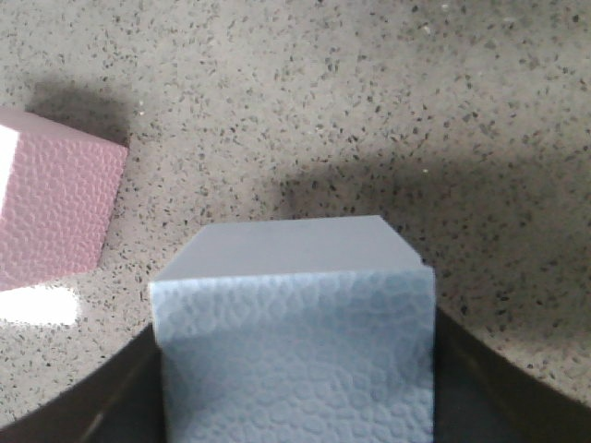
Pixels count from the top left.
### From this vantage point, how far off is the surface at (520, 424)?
0.064 meters

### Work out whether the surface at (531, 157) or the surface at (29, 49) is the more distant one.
The surface at (29, 49)

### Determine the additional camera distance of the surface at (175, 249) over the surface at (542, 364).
0.037 meters

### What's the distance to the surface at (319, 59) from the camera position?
0.185 meters

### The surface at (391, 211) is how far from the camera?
0.179 meters

